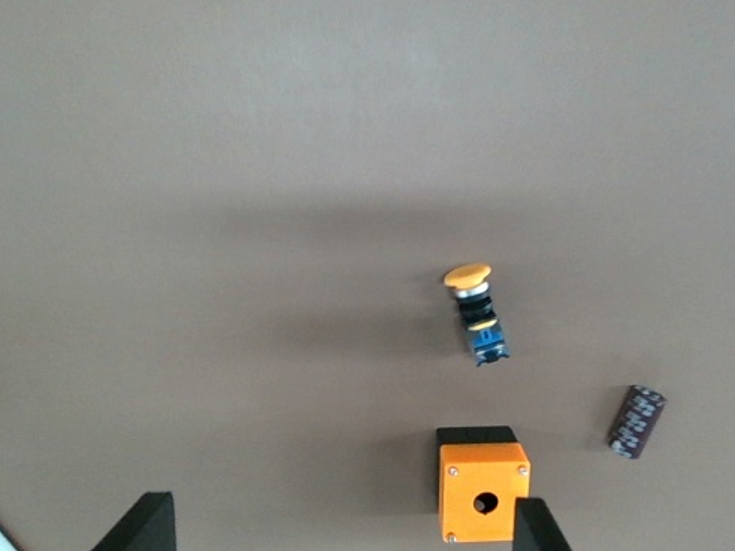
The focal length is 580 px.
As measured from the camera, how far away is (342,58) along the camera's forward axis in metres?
0.453

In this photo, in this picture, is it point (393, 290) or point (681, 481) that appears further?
point (681, 481)

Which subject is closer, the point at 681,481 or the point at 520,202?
the point at 520,202

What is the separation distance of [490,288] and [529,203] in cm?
7.9

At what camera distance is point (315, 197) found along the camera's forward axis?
1.572 ft

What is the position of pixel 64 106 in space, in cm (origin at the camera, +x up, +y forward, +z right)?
(13.1, 46.1, -23.5)

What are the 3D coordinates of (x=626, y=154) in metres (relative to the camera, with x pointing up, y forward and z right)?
(0.100, 0.471, 0.213)

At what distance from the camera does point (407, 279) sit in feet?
1.629

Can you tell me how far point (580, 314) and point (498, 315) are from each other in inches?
2.90

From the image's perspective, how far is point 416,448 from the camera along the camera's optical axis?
0.536 m

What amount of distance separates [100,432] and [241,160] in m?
0.282

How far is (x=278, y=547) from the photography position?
56.0 cm

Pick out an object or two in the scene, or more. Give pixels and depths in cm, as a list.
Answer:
- cube [484,492]: 48.6 cm
- small black cylinder [637,421]: 50.1 cm

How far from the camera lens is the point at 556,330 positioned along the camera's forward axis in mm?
508

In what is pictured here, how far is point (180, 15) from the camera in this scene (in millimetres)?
446

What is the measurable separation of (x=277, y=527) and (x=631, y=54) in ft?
1.719

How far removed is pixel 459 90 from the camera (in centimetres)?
45.9

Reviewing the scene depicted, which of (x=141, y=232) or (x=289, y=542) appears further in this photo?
(x=289, y=542)
